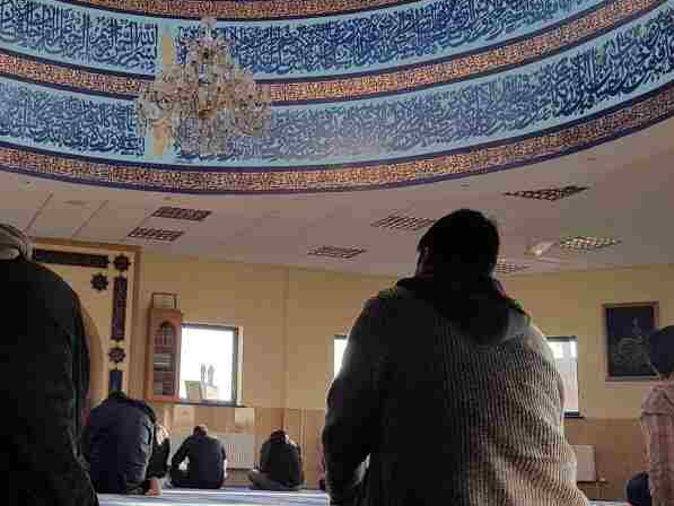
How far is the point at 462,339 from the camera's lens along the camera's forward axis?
221 centimetres

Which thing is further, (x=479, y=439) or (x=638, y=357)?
(x=638, y=357)

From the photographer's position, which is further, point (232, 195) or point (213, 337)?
point (213, 337)

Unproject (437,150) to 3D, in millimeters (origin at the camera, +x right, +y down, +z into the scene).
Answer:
(792, -820, 8367)

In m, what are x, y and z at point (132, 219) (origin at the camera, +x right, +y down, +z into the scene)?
(-1.96, -0.32, 9.72)

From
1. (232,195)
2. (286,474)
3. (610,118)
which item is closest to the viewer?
(610,118)

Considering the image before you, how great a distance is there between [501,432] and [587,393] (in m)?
10.1

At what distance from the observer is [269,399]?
11.9 metres

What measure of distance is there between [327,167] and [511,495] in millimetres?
6605

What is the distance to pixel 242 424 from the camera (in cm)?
1163

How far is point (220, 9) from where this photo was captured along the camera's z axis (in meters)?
8.66

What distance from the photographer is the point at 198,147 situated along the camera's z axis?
6.89 m

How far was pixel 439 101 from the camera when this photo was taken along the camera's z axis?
332 inches

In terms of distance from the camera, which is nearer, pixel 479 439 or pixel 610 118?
pixel 479 439

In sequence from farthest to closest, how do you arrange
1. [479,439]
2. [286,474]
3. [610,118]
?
[286,474], [610,118], [479,439]

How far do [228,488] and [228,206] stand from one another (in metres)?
3.10

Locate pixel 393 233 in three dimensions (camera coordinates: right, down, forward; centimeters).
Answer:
(54, -20, 1023)

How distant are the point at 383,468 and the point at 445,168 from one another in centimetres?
624

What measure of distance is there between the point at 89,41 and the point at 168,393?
13.8ft

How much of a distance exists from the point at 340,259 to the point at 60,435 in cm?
994

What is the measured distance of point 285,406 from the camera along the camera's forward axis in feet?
39.1

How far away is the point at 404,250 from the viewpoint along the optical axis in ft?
36.3

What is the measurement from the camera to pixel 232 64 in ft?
22.8
